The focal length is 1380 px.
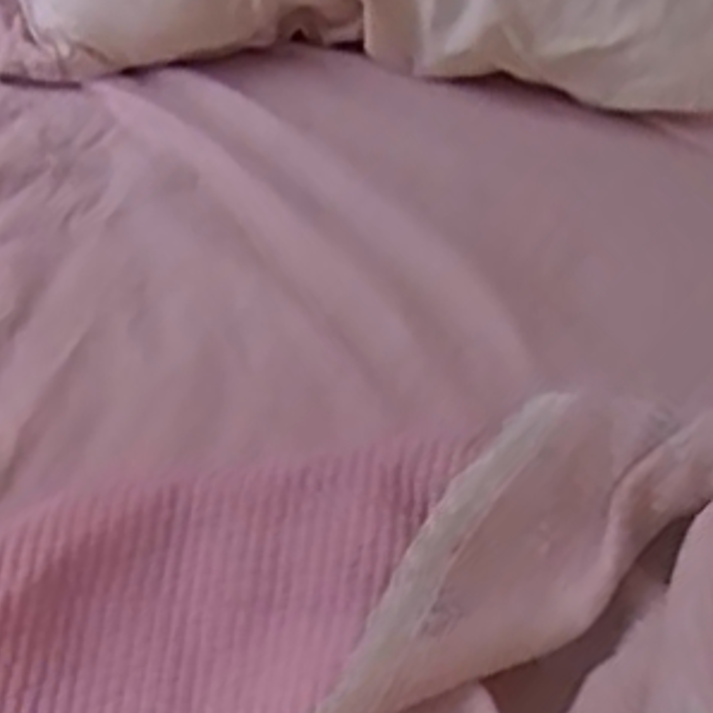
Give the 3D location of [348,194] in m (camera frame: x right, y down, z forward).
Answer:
(-0.006, -0.111, 0.947)

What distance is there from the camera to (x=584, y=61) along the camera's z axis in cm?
99.2

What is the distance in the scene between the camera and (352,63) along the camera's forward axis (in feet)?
3.321

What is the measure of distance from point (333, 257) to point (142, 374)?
156 millimetres

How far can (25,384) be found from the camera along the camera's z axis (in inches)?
32.70

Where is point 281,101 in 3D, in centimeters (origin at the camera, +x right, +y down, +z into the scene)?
(-5.5, -18.7, 100.6)

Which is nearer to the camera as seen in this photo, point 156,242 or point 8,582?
point 8,582

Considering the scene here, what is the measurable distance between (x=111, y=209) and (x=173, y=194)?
44 mm

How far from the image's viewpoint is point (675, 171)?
3.292 feet

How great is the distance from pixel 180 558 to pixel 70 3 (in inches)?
18.40

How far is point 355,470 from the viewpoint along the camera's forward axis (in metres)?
0.733

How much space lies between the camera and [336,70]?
1.020m

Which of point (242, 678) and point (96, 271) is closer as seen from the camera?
point (242, 678)

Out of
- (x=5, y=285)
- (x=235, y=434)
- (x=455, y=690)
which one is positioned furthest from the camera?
(x=5, y=285)

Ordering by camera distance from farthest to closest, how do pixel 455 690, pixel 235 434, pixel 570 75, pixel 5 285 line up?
pixel 570 75, pixel 5 285, pixel 235 434, pixel 455 690

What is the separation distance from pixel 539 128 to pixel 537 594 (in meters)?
0.429

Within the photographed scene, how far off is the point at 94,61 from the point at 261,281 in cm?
22.3

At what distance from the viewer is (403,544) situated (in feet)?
2.358

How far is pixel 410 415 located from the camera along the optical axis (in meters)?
0.834

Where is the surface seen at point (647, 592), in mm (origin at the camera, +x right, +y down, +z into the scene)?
(150, 122, 724)

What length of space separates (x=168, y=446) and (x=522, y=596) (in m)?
0.222

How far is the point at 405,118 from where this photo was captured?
3.286 feet

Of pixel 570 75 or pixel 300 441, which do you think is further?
pixel 570 75
